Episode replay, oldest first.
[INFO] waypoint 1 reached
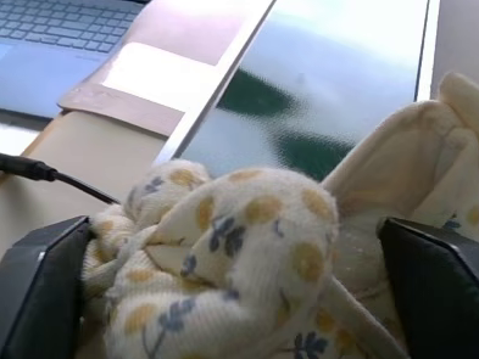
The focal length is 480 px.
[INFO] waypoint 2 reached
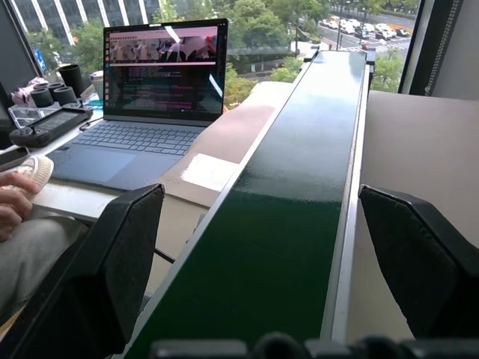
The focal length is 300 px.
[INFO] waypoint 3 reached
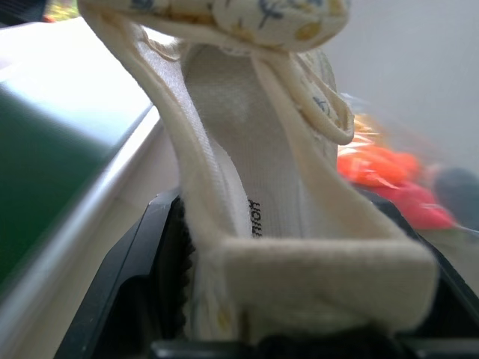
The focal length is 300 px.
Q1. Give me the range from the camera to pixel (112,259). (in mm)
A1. 64 millimetres

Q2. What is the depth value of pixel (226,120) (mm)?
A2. 103 millimetres

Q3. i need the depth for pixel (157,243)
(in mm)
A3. 65 millimetres

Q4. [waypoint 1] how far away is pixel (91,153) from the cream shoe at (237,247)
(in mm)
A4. 209 millimetres

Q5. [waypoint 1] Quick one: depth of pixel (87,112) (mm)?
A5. 291 millimetres

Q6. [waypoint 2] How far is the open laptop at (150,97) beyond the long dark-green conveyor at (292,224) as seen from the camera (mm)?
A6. 489 millimetres

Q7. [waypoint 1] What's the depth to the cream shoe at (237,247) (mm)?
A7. 74 millimetres

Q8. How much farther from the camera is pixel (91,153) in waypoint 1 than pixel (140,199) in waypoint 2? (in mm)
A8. 180 millimetres

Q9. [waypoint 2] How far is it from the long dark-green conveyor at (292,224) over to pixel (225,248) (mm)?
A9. 37 millimetres

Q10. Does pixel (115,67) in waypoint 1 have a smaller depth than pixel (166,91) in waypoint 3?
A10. No

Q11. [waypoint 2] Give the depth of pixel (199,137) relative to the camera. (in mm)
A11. 419 millimetres

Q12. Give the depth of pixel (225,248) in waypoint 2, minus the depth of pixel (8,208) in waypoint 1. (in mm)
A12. -85 millimetres

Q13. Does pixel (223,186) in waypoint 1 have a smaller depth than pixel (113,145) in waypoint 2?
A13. Yes

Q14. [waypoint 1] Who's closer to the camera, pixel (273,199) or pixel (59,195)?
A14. Pixel (273,199)

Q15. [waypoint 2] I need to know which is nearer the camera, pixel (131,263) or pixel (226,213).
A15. Pixel (131,263)

